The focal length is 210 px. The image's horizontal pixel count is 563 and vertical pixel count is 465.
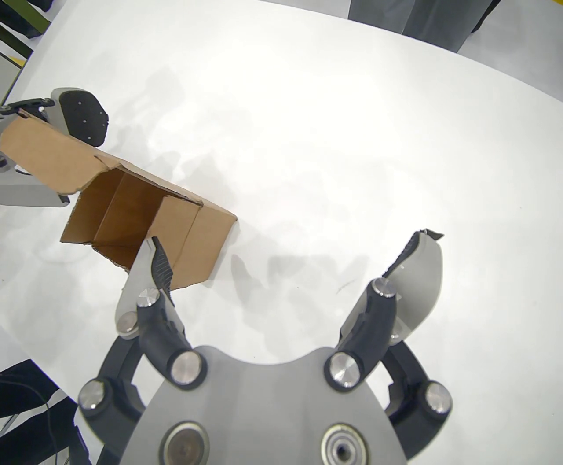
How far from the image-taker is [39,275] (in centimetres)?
28.0

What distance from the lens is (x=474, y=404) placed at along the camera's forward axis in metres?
0.180

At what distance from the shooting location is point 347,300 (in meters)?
0.213

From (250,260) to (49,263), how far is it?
0.959 ft

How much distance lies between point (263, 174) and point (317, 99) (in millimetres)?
108

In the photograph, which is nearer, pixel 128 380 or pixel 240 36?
pixel 128 380

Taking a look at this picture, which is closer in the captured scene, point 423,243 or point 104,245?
point 423,243

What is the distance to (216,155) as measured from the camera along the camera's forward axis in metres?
0.254

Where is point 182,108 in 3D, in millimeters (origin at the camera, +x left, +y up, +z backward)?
(116, 144, -268)

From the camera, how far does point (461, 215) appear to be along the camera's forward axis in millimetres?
203

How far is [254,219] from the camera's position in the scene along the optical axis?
0.780ft

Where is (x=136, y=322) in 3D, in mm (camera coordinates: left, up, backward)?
(50, -37, -76)

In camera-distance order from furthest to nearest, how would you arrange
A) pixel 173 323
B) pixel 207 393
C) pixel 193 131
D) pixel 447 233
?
pixel 193 131 → pixel 447 233 → pixel 173 323 → pixel 207 393

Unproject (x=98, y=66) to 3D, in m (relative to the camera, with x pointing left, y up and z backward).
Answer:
(0.265, 0.235, -0.302)

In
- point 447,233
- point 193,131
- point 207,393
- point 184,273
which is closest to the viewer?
point 207,393

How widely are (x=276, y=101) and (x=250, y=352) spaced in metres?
0.287

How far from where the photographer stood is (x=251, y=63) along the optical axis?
0.260 meters

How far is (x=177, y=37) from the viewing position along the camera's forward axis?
0.929 feet

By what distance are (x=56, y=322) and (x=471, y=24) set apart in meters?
1.216

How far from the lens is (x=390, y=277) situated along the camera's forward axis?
7.7 centimetres

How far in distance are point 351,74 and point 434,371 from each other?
0.331m

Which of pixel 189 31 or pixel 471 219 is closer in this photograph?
pixel 471 219

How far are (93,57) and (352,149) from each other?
1.359 feet
